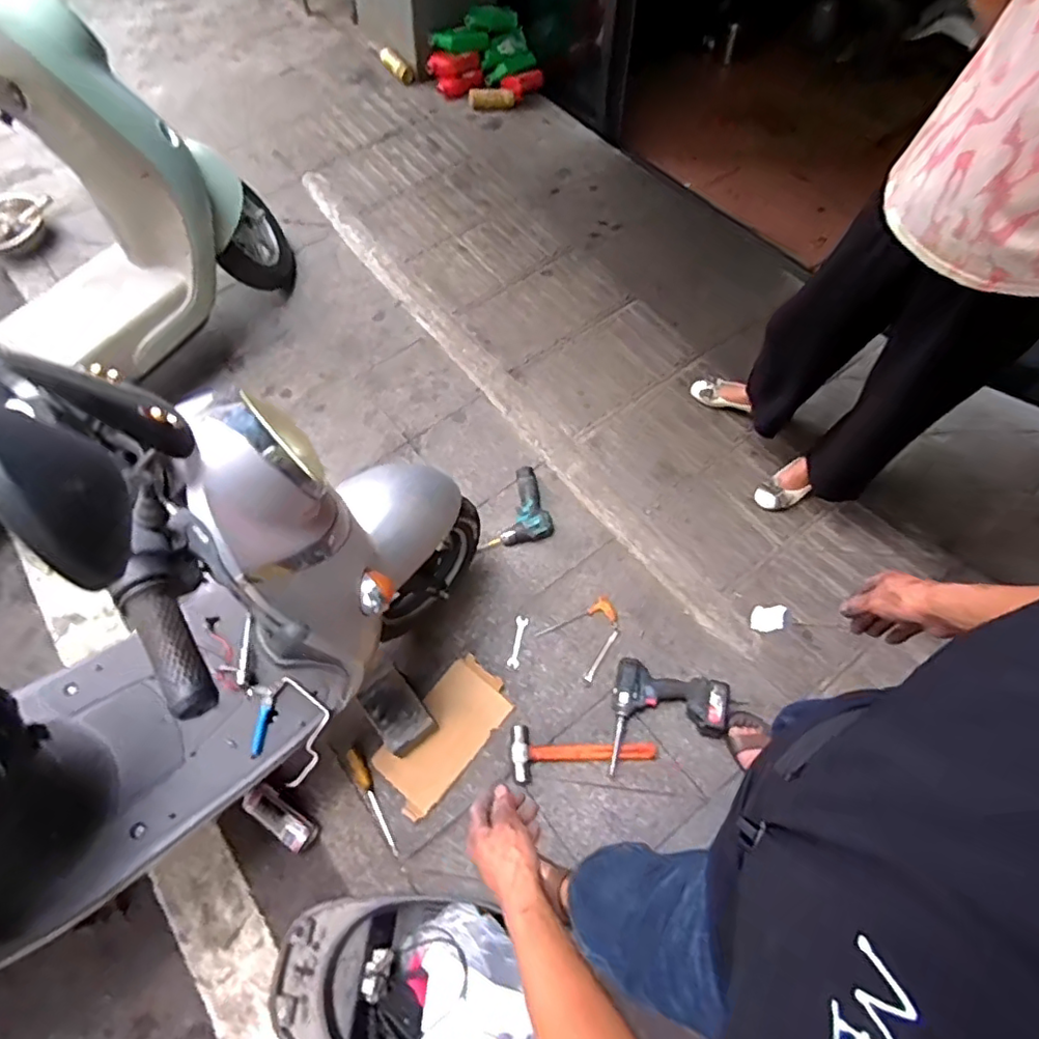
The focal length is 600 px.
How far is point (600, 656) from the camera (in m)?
1.462
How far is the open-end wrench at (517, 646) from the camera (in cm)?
149.3
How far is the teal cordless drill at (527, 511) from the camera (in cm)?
160.6
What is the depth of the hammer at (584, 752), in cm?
135.7
